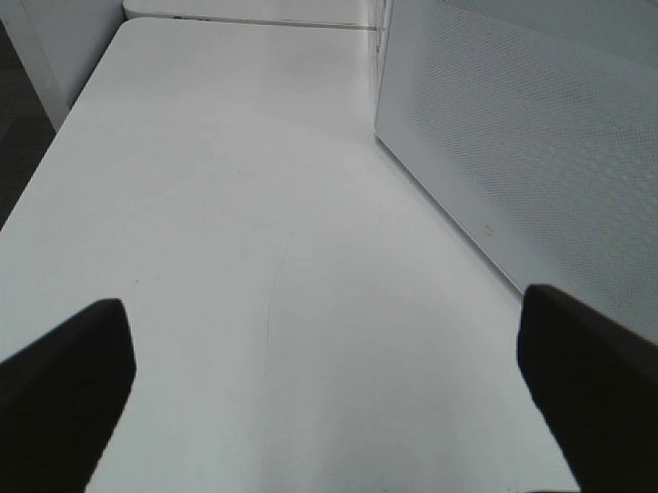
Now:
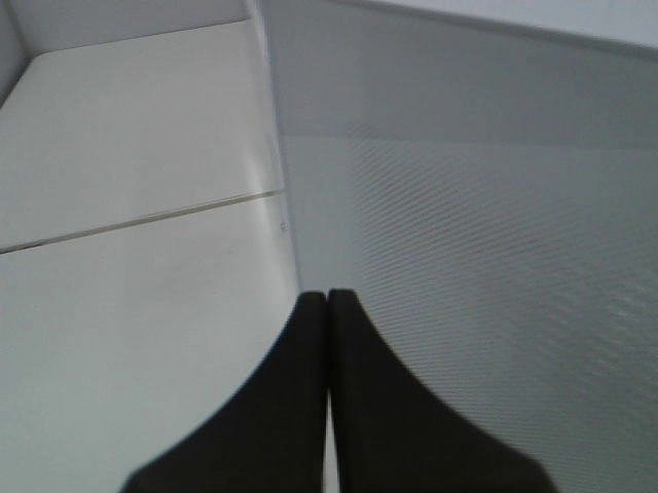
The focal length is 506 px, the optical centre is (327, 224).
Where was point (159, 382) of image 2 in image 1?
[278, 121]
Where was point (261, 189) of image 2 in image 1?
[367, 23]
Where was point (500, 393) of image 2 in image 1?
[472, 132]
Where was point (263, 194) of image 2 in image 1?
[368, 27]
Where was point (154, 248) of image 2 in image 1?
[284, 44]
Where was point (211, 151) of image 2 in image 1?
out of view
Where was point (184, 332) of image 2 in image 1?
[297, 99]
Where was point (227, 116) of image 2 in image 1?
out of view
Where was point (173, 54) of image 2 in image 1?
out of view
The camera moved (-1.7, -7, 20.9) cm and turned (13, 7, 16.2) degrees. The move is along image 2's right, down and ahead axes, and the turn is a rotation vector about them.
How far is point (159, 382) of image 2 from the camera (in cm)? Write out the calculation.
Same point in image 1: (278, 121)
Lens distortion: small
Corrected for the turn = (278, 121) rotated by (-13, -7, -16.2) degrees = (205, 261)
Shift in y = 261 − 382 = -121 px
Pixels from centre = 261 − 224 = 37 px
Depth = (focal length × move down − pixels from centre × move ahead) ÷ shift = (506 × (-7) − 37 × 20.9) ÷ (-121) = (-3542 − 773.3) ÷ (-121) = -4315.3 ÷ (-121) = 35.7 cm
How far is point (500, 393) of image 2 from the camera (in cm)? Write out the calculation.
Same point in image 1: (472, 132)
Lens distortion: small
Corrected for the turn = (472, 132) rotated by (-13, -7, -16.2) degrees = (391, 221)
Shift in y = 221 − 393 = -172 px
Pixels from centre = 221 − 224 = -3 px
Depth = (focal length × move down − pixels from centre × move ahead) ÷ shift = (506 × (-7) − (-3) × 20.9) ÷ (-172) = (-3542 − (-62.7)) ÷ (-172) = -3479.3 ÷ (-172) = 20.2 cm
